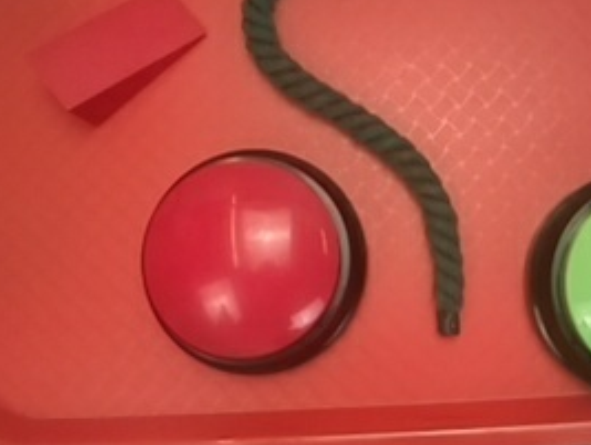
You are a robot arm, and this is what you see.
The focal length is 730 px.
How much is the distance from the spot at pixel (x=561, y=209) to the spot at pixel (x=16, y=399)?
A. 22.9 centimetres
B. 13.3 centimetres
A. 22.9 centimetres
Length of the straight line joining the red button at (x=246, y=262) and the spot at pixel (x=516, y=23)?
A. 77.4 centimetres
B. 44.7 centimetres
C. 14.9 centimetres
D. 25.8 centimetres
C. 14.9 centimetres
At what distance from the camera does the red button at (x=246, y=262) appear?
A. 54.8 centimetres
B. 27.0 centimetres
B. 27.0 centimetres
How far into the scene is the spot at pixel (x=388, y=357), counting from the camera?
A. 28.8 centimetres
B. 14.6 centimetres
A. 28.8 centimetres
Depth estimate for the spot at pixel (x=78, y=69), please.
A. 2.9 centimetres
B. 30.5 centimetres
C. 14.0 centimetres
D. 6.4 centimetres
B. 30.5 centimetres
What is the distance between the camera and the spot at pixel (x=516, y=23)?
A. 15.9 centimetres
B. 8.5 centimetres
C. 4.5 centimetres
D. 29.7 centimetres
D. 29.7 centimetres
